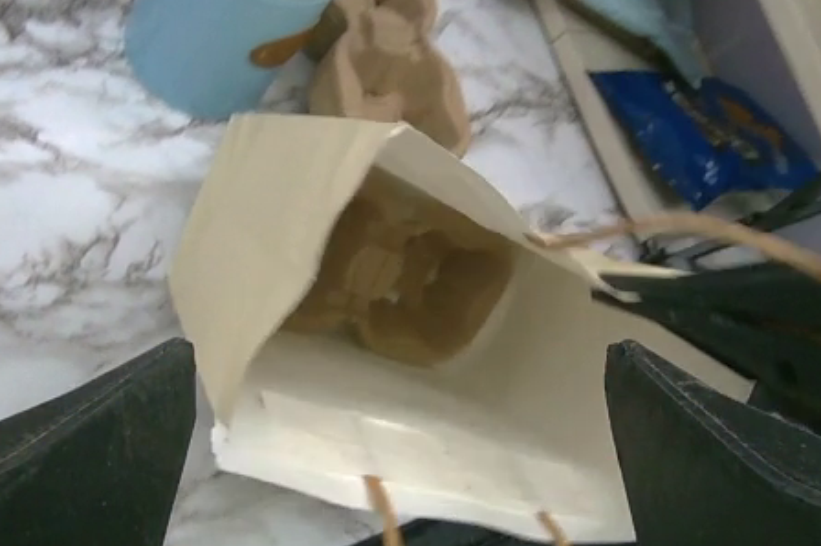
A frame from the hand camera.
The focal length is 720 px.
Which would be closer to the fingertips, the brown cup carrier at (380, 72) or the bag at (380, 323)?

bag

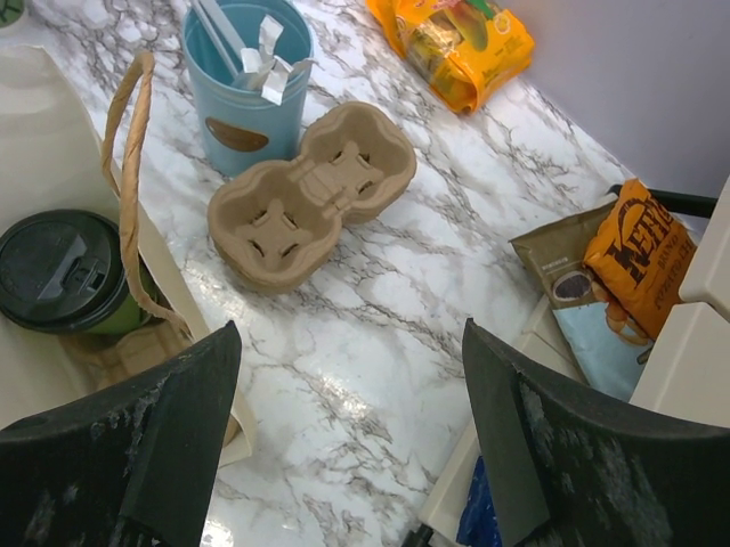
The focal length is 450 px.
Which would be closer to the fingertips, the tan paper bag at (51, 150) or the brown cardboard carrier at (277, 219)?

tan paper bag

